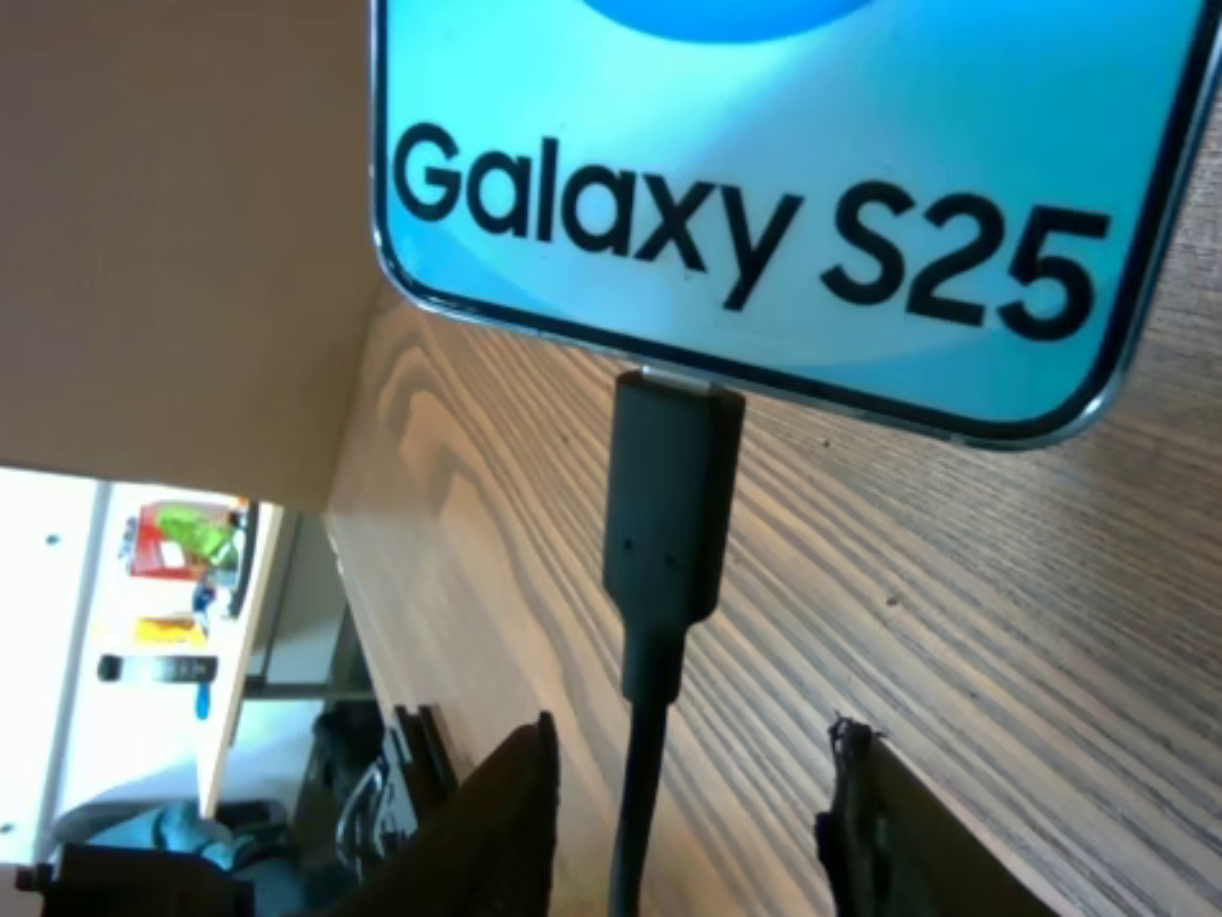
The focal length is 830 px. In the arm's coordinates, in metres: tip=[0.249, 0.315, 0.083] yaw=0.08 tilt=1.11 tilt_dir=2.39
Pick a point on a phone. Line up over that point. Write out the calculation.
Phone: at (815, 201)
Going straight down, the gripper lands at: (1116, 746)
Gap right in the picture ≈ 0.044 m, after correcting for the viewing angle (in raw pixels, the point is left of the landing spot)
Gap up in the picture ≈ 0.043 m
Picture right, in the arm's axes = (cos(yaw), sin(yaw)) = (cos(0.08), sin(0.08)) = (0.997, 0.080)
Picture up, in the arm's axes = (-sin(yaw), cos(yaw)) = (-0.080, 0.997)
Move = gap right × picture right + gap up × picture up = 0.044 × (0.997, 0.080) + 0.043 × (-0.080, 0.997) = (0.040, 0.046) m
Goal = tip + move = (0.249, 0.315) + (0.040, 0.046) = (0.289, 0.361) m
Distance to move = √(0.040² + 0.046²) = 0.061 m
Lined up before the move (within 0.02 m)? 0.061 ≥ 0.02, so no
